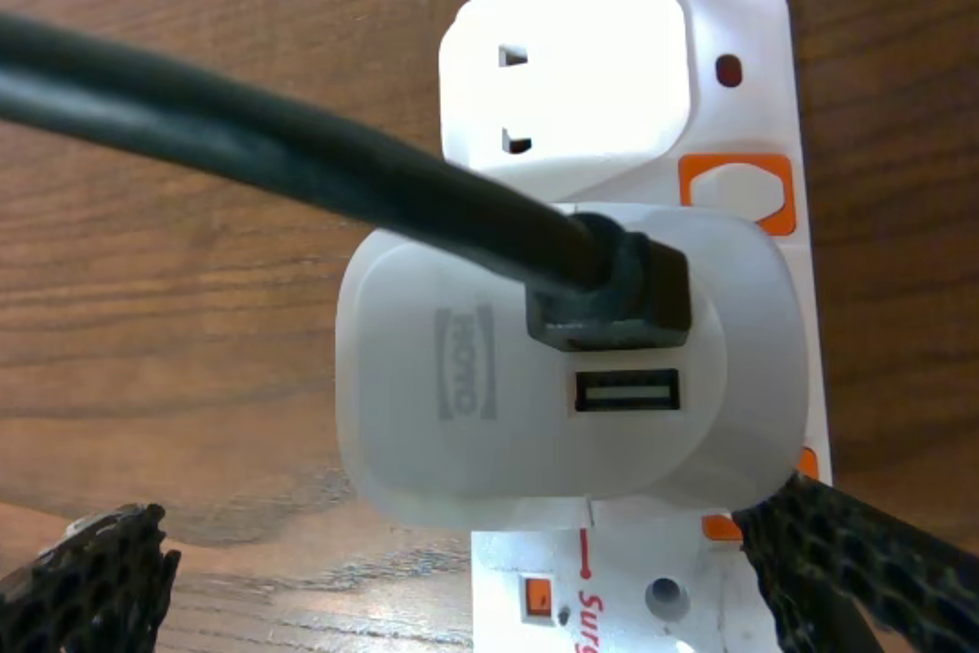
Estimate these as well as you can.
The distance separating the power strip at (620, 98) from the fingertips is 87 millimetres.
To bring the tool in line with the rounded white adapter at (512, 434), nudge it right.
The depth at the rounded white adapter at (512, 434) is 81 millimetres.
